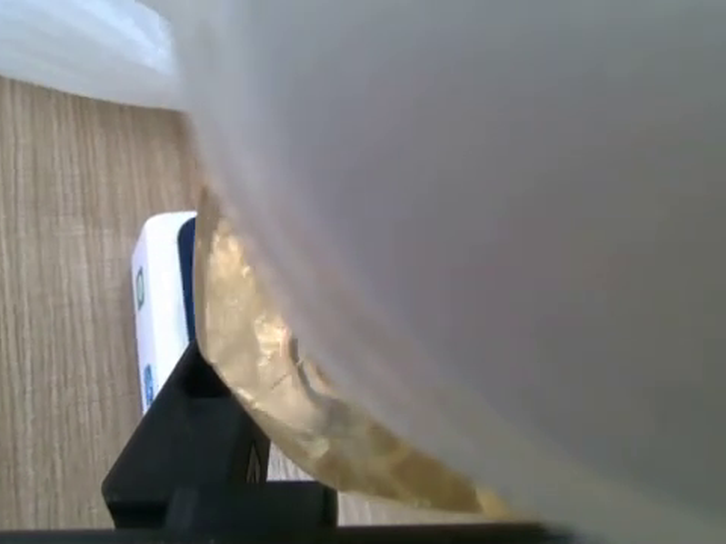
Distance from the surface at 127,420 to the surface at 40,195? Give it in millimetres. Answer in a sentence.
They're about 112 mm apart.
Using depth, how far is the surface at 168,141 from the surface at 6,230? Give it in millimetres. Tell me briefly.
Around 89 mm, point to point.
Report the depth value at the surface at 40,195. Give it in millimetres. Tell me briefly.
Close to 226 mm.
I want to know how far the surface at 70,324 is from the camera. Give it in millimetres. Tell me briefly.
Around 213 mm.
